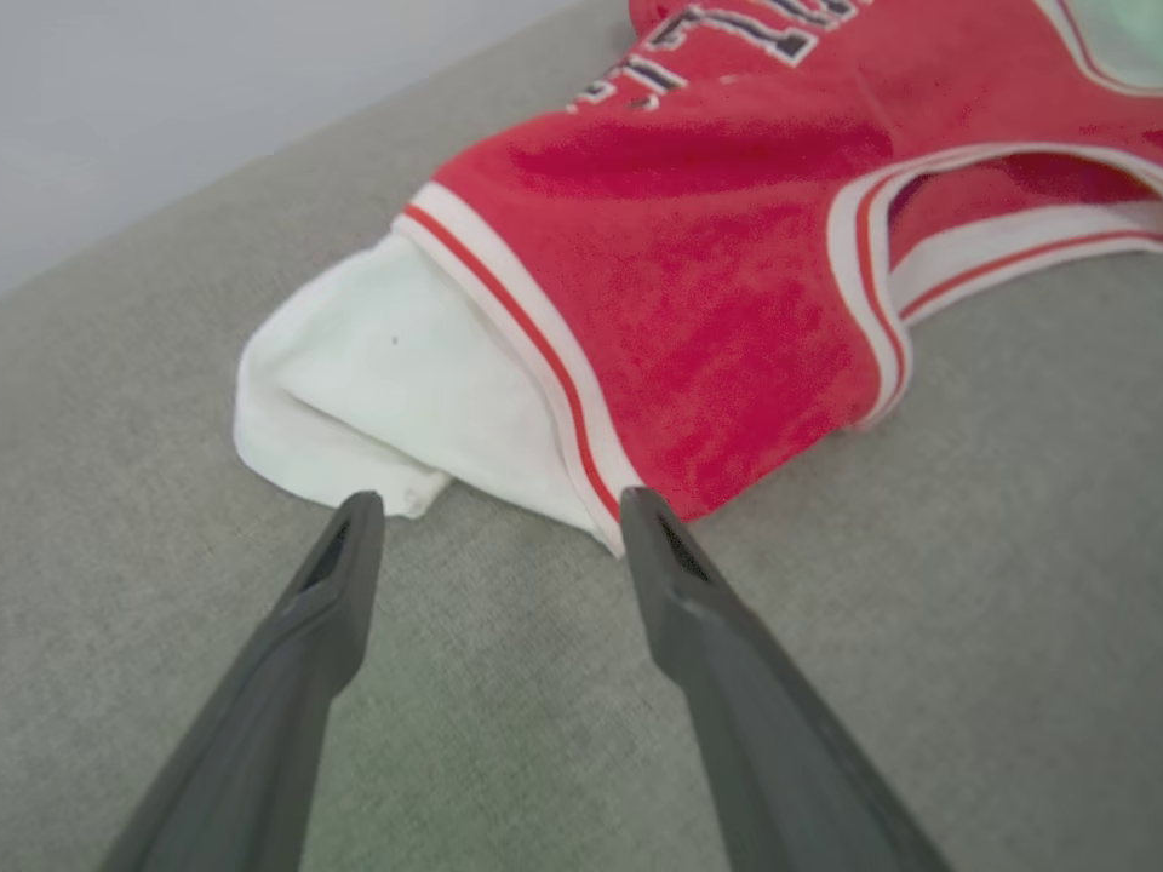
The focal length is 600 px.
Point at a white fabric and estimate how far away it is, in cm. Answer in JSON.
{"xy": [390, 403], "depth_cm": 17.3}
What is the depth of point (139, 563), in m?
0.185
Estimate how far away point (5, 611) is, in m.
0.183
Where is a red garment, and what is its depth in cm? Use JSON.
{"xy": [831, 159], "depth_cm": 19.2}
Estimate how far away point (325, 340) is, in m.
0.174
